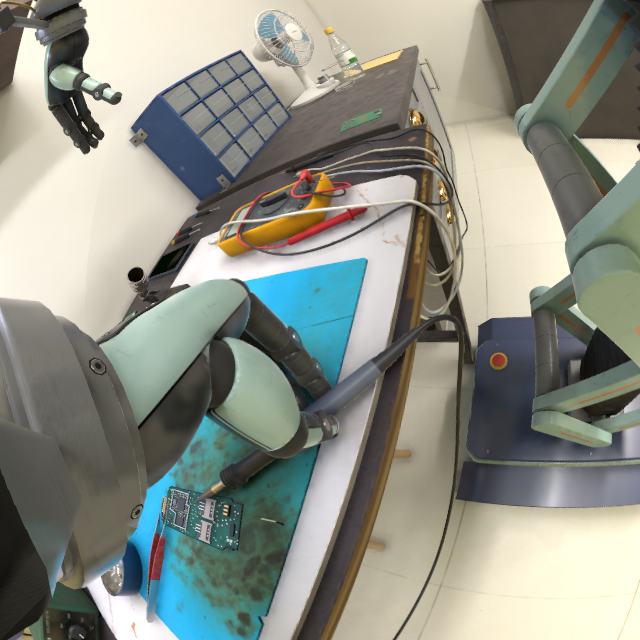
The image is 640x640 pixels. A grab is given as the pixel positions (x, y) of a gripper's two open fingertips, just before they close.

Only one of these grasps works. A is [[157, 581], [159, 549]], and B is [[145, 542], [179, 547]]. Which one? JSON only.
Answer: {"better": "B", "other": "too_narrow"}

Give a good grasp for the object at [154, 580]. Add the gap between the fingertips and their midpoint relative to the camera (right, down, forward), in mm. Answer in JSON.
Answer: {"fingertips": [[146, 545], [175, 563]], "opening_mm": 50, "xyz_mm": [-139, 204, 177]}

